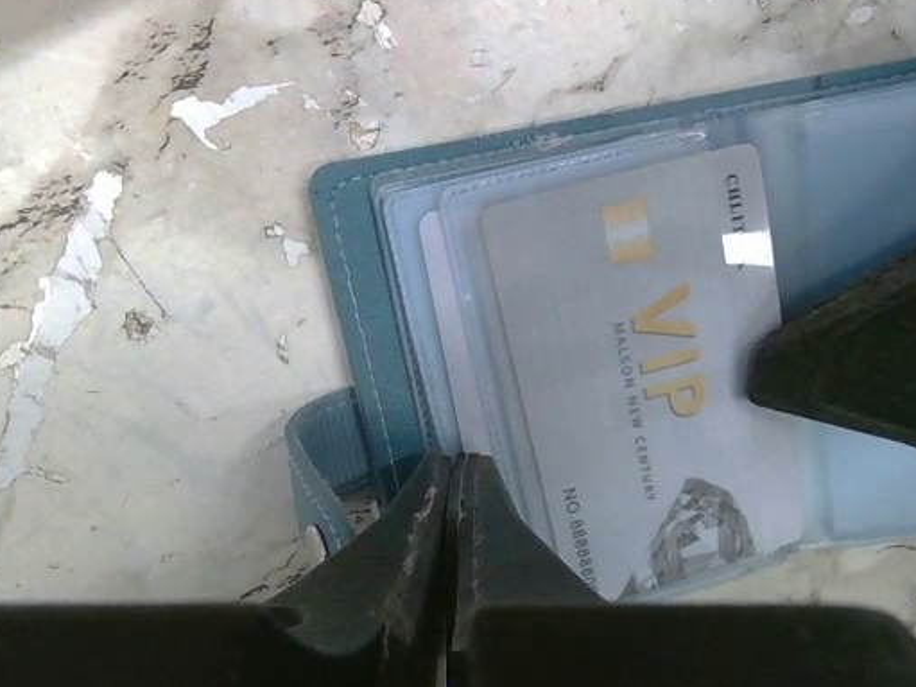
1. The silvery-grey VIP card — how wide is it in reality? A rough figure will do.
Probably around 2 inches.
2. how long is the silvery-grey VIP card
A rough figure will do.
Maybe 3 inches.
